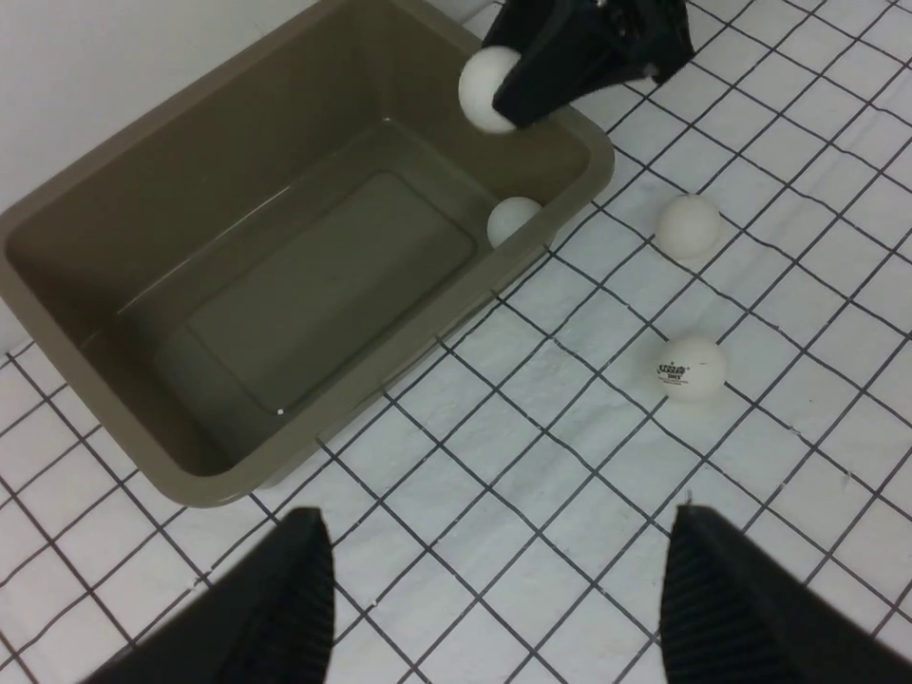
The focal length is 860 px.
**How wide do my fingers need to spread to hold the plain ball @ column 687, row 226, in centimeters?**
4.0 cm

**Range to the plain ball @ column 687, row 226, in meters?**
0.543 m

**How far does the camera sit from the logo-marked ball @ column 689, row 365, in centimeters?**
47.4 cm

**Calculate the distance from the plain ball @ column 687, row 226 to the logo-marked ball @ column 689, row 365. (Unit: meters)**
0.112 m

